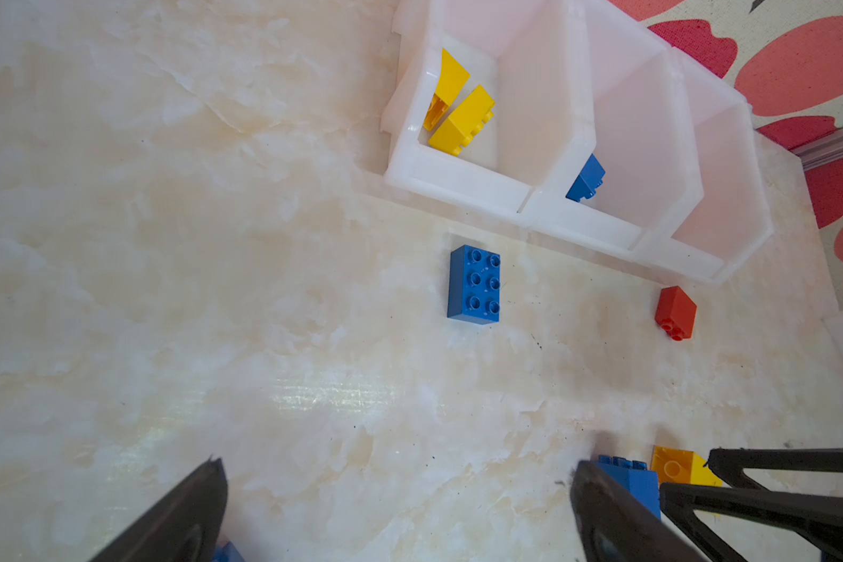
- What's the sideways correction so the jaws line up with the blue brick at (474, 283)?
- Right 0.056 m.
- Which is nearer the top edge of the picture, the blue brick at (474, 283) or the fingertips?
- The blue brick at (474, 283).
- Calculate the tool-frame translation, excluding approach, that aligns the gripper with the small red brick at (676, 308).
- Right 0.276 m; down 0.098 m.
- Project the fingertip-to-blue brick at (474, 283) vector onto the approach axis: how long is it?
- About 0.158 m.
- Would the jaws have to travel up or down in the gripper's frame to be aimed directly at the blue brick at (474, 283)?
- Down.
